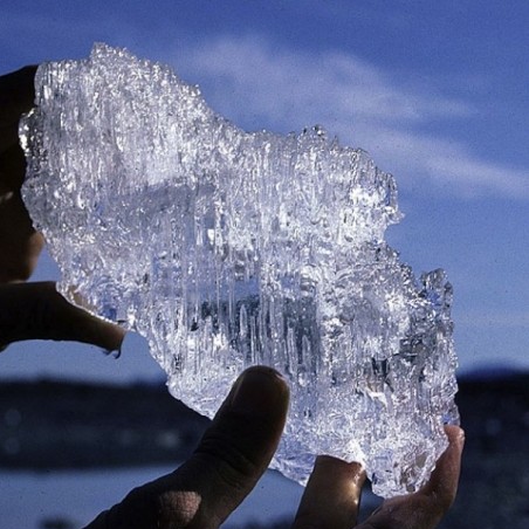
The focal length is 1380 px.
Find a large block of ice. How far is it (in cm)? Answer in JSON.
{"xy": [242, 262], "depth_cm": 47.5}
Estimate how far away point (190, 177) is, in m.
0.478
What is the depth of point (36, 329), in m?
0.491
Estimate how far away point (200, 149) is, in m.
0.482
